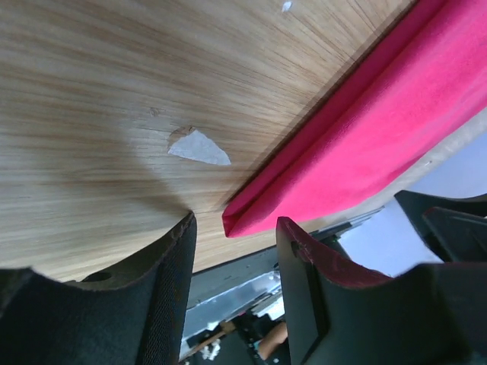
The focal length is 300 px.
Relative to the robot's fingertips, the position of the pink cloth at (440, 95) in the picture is higher.
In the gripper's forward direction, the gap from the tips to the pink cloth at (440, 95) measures 5.5 cm.
